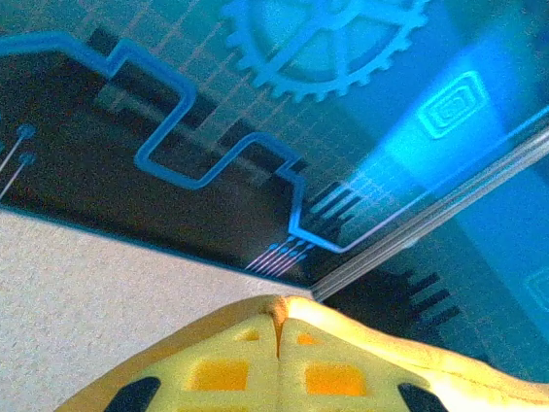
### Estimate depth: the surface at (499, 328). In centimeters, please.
77.3 cm

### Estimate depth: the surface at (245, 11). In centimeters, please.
43.0 cm

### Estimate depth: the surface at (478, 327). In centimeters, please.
79.9 cm

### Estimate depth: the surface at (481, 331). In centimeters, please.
79.3 cm

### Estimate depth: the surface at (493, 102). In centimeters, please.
69.3 cm

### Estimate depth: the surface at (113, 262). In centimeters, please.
59.2 cm

